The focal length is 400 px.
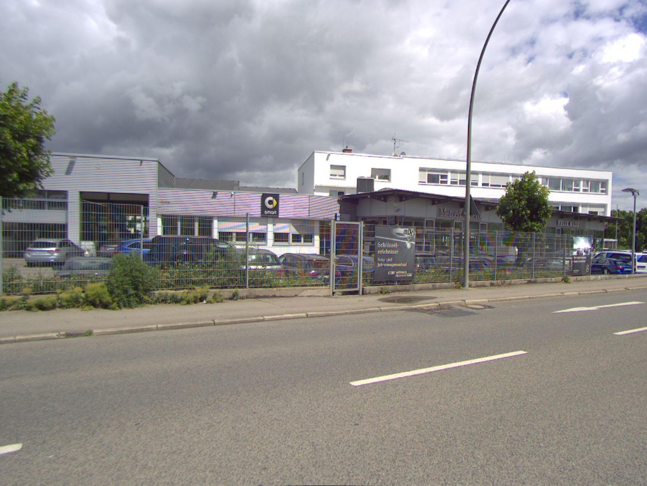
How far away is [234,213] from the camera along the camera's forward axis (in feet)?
92.0

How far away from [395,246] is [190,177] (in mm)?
37218

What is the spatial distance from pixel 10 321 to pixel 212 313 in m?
3.34

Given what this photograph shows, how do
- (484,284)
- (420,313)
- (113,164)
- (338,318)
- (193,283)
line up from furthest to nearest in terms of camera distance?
(113,164), (484,284), (193,283), (420,313), (338,318)

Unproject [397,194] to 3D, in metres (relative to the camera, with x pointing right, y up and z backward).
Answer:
(5.31, 3.35, -28.59)

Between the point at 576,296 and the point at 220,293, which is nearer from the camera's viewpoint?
the point at 220,293

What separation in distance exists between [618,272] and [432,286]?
573 inches

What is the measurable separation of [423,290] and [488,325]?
192 inches

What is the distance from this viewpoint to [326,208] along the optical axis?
1182 inches

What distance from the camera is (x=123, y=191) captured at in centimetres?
3275

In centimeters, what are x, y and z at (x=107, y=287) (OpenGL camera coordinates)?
(-458, -90, -850)

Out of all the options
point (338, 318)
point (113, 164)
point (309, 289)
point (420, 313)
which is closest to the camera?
point (338, 318)

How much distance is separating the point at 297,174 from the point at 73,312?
46044 millimetres

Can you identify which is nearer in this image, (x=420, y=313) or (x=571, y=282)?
(x=420, y=313)

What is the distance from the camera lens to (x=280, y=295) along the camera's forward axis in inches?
421

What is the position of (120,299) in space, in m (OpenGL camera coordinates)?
(-4.37, -1.16, -8.62)

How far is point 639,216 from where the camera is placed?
29.0 metres

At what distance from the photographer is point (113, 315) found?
763cm

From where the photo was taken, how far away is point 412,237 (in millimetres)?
13314

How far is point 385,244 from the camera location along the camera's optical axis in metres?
12.7

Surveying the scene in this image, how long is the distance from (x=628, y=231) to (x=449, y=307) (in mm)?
28519

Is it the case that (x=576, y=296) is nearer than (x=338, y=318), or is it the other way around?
(x=338, y=318)

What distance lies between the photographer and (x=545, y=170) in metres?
48.3
